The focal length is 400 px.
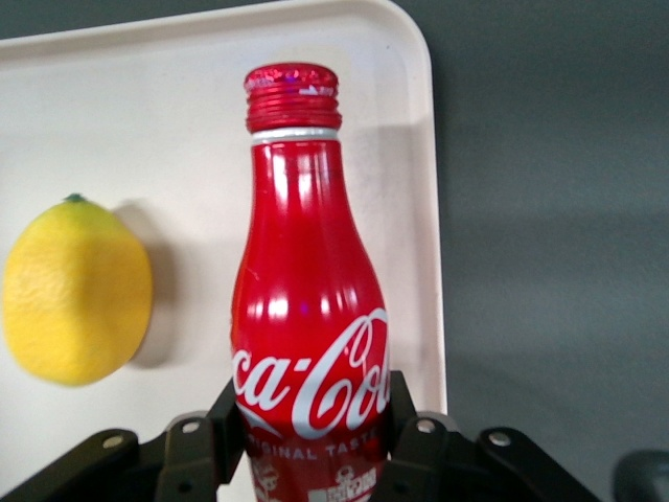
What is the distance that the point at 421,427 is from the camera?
104 millimetres

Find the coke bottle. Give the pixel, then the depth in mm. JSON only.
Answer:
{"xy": [306, 325], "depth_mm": 101}

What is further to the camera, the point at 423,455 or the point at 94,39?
the point at 94,39

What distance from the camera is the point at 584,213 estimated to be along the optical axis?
187 mm

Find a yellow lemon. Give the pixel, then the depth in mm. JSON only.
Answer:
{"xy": [75, 291], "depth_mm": 160}

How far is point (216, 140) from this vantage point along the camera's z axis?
20.0 centimetres

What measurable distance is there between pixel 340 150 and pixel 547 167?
0.401 feet

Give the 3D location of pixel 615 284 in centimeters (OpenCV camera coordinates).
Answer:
(13.1, 1.6, 19.0)

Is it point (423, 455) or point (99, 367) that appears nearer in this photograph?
point (423, 455)

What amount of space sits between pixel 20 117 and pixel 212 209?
11.4 cm

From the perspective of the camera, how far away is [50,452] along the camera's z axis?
0.769 feet

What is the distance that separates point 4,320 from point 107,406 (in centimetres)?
9.0

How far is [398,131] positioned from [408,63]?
0.030 m

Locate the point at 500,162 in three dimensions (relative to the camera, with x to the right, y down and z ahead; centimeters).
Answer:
(7.6, -4.2, 18.9)

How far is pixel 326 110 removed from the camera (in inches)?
4.21

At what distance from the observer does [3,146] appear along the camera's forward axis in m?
0.212

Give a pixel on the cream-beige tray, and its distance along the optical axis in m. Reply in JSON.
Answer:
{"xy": [157, 126], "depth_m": 0.202}

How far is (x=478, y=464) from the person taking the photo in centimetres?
9.7

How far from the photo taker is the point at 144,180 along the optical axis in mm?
206

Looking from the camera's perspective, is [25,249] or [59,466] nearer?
[59,466]
